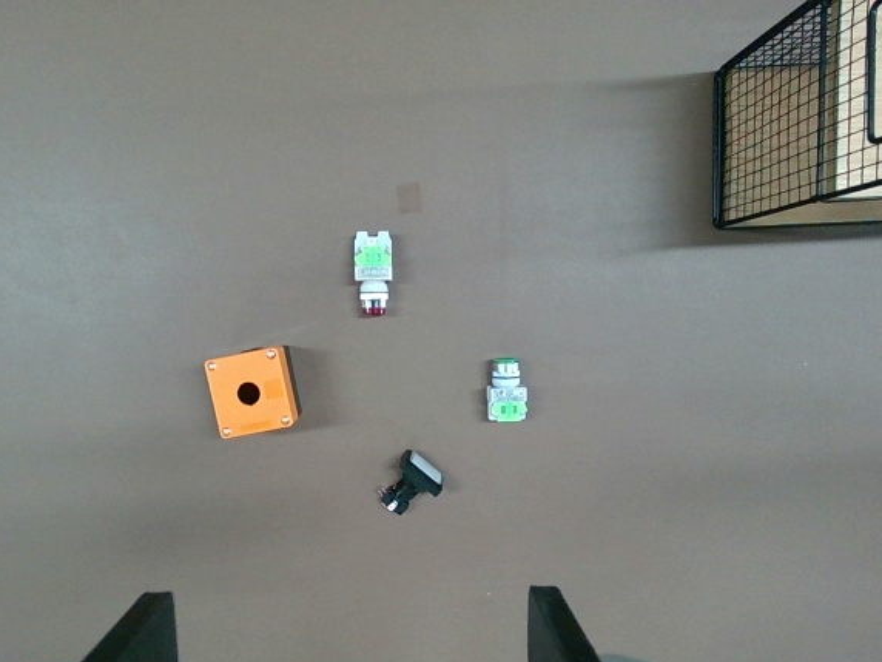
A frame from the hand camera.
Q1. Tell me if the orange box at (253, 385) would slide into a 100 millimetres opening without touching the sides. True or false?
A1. True.

